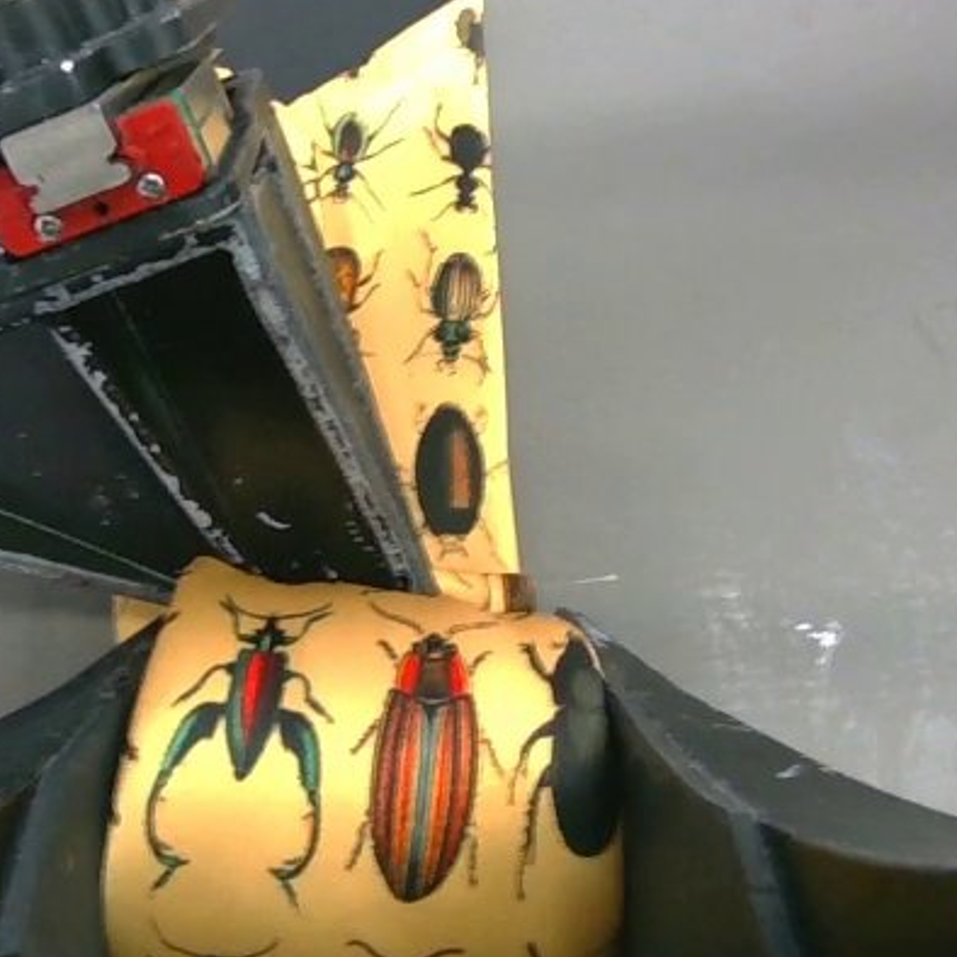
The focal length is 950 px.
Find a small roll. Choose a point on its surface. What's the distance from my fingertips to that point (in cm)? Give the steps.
Where the fingertips would meet: pixel (370, 638), depth ~ 14.9 cm
Small roll: pixel (365, 856), depth ~ 10.0 cm
Forward = object depth - fingertip depth = 10.0 - 14.9 = -4.9 cm
Right of the fingertips ~ -0.1 cm
Down from the fingertips ~ 1.7 cm
Straight-line distance = sqrt(forward**2 + right**2 + down**2) = sqrt((-4.9)**2 + (-0.1)**2 + 1.7**2) = 5.2 cm
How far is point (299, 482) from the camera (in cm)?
12.0
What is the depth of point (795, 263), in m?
0.18
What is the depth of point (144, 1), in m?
0.09
